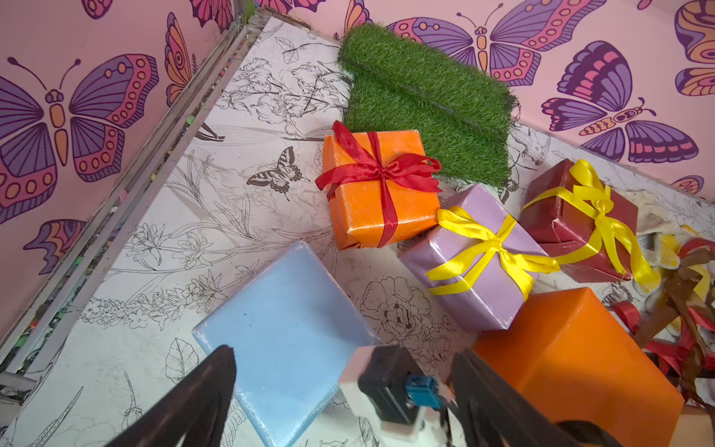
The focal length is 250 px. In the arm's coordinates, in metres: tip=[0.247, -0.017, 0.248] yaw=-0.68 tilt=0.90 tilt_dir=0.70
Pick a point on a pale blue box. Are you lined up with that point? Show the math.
Pale blue box: pixel (287, 329)
Spot straight below the gripper: (307, 346)
Gap right in the image ≈ -0.021 m
Gap up in the image ≈ 0.014 m
Image right, in the arm's axes = (cos(yaw), sin(yaw)) = (cos(-0.68), sin(-0.68)) = (0.778, -0.629)
Image up, in the arm's axes = (-sin(yaw), cos(yaw)) = (0.629, 0.778)
Move = gap right × image right + gap up × image up = -0.021 × (0.778, -0.629) + 0.014 × (0.629, 0.778) = (-0.008, 0.024) m
Target = tip + move = (0.247, -0.017) + (-0.008, 0.024) = (0.239, 0.007) m
Distance to move = √((-0.008)² + 0.024²) = 0.025 m
Lined up (within 0.02 m)? 0.025 ≥ 0.02, so no
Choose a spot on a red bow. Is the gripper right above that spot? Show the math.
Red bow: pixel (381, 170)
Spot straight below the gripper: (307, 346)
Gap right in the image ≈ 0.083 m
Gap up in the image ≈ 0.191 m
Image right, in the arm's axes = (cos(yaw), sin(yaw)) = (cos(-0.68), sin(-0.68)) = (0.778, -0.629)
Image up, in the arm's axes = (-sin(yaw), cos(yaw)) = (0.629, 0.778)
Move = gap right × image right + gap up × image up = 0.083 × (0.778, -0.629) + 0.191 × (0.629, 0.778) = (0.185, 0.096) m
Target = tip + move = (0.247, -0.017) + (0.185, 0.096) = (0.432, 0.079) m
Distance to move = √(0.185² + 0.096²) = 0.208 m
Lined up (within 0.02 m)? 0.208 ≥ 0.02, so no
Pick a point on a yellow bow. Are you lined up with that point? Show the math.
Yellow bow: pixel (498, 247)
Spot straight below the gripper: (307, 346)
Gap right in the image ≈ 0.231 m
Gap up in the image ≈ 0.101 m
Image right, in the arm's axes = (cos(yaw), sin(yaw)) = (cos(-0.68), sin(-0.68)) = (0.778, -0.629)
Image up, in the arm's axes = (-sin(yaw), cos(yaw)) = (0.629, 0.778)
Move = gap right × image right + gap up × image up = 0.231 × (0.778, -0.629) + 0.101 × (0.629, 0.778) = (0.243, -0.067) m
Target = tip + move = (0.247, -0.017) + (0.243, -0.067) = (0.490, -0.084) m
Distance to move = √(0.243² + (-0.067)²) = 0.252 m
Lined up (within 0.02 m)? 0.252 ≥ 0.02, so no
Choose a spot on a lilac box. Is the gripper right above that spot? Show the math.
Lilac box: pixel (475, 293)
Spot straight below the gripper: (307, 346)
Gap right in the image ≈ 0.195 m
Gap up in the image ≈ 0.050 m
Image right, in the arm's axes = (cos(yaw), sin(yaw)) = (cos(-0.68), sin(-0.68)) = (0.778, -0.629)
Image up, in the arm's axes = (-sin(yaw), cos(yaw)) = (0.629, 0.778)
Move = gap right × image right + gap up × image up = 0.195 × (0.778, -0.629) + 0.050 × (0.629, 0.778) = (0.183, -0.084) m
Target = tip + move = (0.247, -0.017) + (0.183, -0.084) = (0.430, -0.101) m
Distance to move = √(0.183² + (-0.084)²) = 0.201 m
Lined up (within 0.02 m)? 0.201 ≥ 0.02, so no
